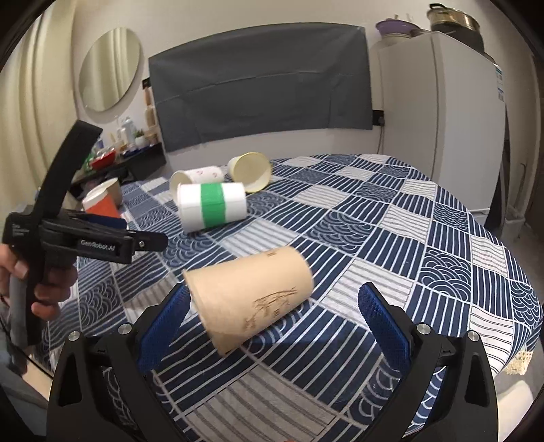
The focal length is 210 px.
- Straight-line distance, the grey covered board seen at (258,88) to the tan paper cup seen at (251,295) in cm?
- Approx. 102.8 cm.
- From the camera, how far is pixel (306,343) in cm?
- Approx. 14.3 cm.
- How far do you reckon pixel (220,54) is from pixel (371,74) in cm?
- Approx. 77.3 cm.
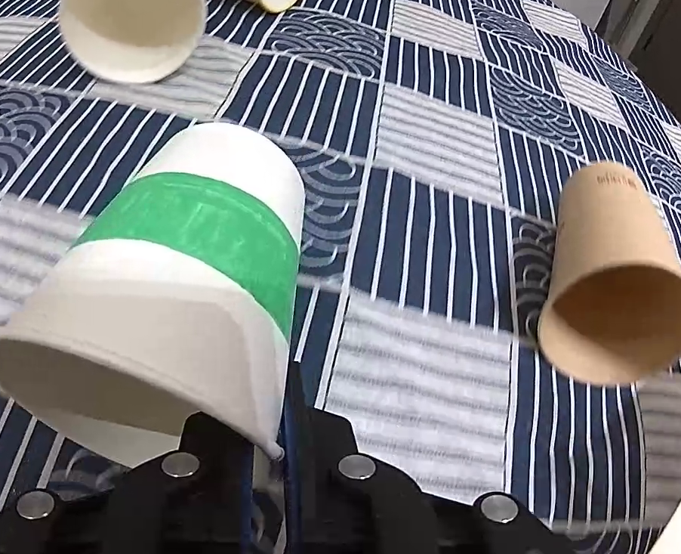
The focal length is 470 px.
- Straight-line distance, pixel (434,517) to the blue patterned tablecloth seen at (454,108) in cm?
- Approx. 24.5 cm.
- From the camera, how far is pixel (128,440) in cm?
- Approx. 12.2 cm.
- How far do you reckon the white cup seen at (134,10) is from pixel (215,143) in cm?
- Approx. 12.9 cm.
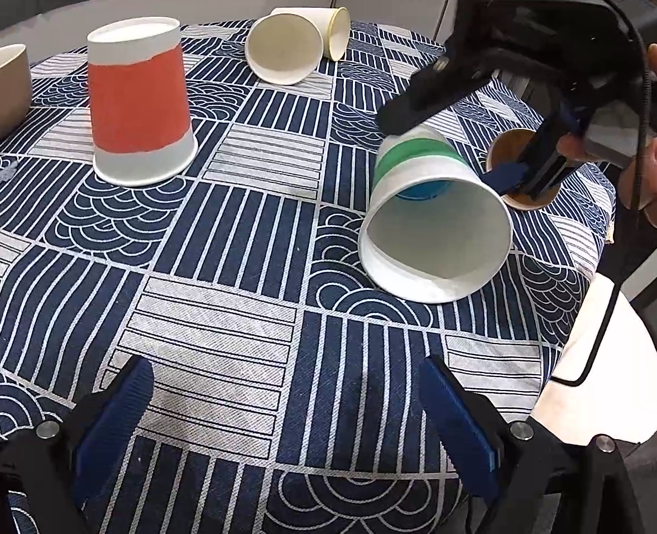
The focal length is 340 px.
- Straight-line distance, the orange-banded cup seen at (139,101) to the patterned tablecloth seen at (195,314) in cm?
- Approx. 11.6 cm.
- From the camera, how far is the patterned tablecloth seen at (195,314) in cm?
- Approx. 14.3 cm.
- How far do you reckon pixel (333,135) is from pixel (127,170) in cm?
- Approx. 15.7 cm.
